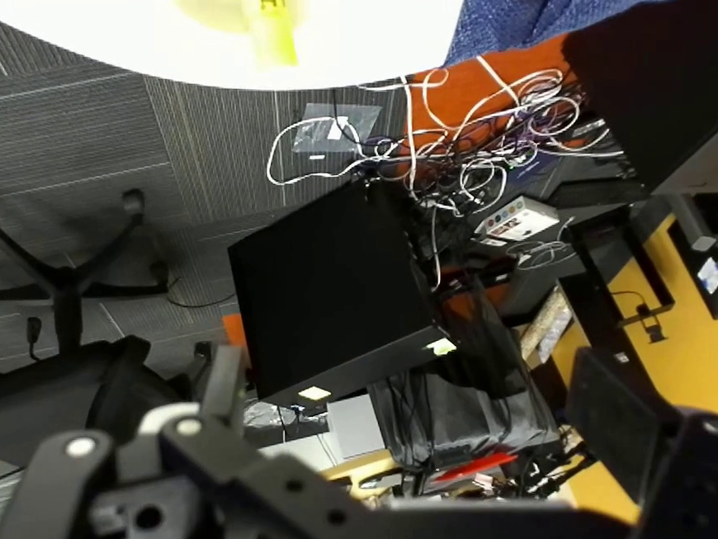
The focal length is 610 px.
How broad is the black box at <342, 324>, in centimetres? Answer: 53.6
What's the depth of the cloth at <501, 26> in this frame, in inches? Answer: 14.7
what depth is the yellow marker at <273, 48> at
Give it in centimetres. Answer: 23.6
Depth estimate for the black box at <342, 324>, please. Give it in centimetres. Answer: 162.6
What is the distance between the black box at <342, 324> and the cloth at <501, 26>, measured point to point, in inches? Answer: 50.2
